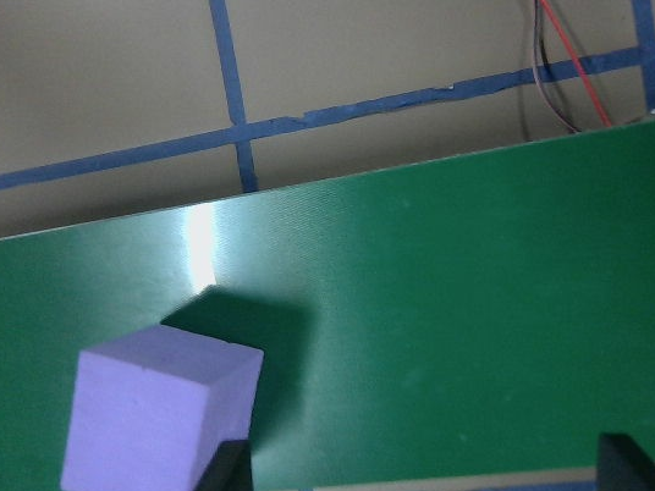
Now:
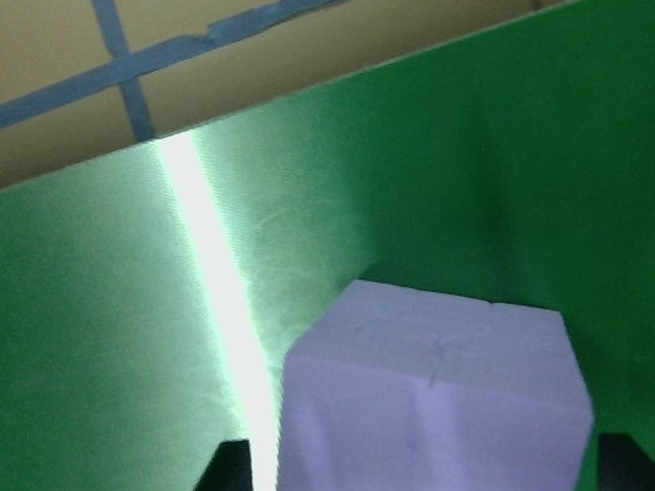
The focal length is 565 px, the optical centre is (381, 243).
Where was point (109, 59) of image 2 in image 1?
[230, 125]
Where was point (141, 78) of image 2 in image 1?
[251, 141]
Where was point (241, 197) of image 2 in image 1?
[332, 230]
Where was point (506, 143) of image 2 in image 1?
[496, 216]
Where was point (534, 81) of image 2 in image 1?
[516, 183]
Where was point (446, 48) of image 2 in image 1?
[467, 158]
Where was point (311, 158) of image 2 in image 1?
[379, 211]
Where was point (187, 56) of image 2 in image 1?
[286, 131]
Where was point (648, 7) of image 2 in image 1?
[581, 151]
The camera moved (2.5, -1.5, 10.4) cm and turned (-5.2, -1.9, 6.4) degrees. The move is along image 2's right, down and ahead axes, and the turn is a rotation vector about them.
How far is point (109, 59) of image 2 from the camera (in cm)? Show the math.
In image 1: (230, 125)
Lens distortion: small
With the camera's turn undone = (230, 125) rotated by (5.2, 1.9, -6.4) degrees = (232, 89)
Shift in x = 232 - 109 = 123 px
Pixels from centre = 232 - 381 = -149 px
Depth = (focal length * move right - pixels from centre * move ahead) / shift = (565 * 2.5 - (-149) * 10.4) / 123 = (1412.5 - (-1549.6)) / 123 = 2962.1 / 123 = 24.1 cm
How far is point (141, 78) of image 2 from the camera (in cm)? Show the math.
In image 1: (251, 141)
Lens distortion: small
With the camera's turn undone = (251, 141) rotated by (5.2, 1.9, -6.4) degrees = (255, 103)
Shift in x = 255 - 141 = 114 px
Pixels from centre = 255 - 381 = -126 px
Depth = (focal length * move right - pixels from centre * move ahead) / shift = (565 * 2.5 - (-126) * 10.4) / 114 = (1412.5 - (-1310.4)) / 114 = 2722.9 / 114 = 23.9 cm
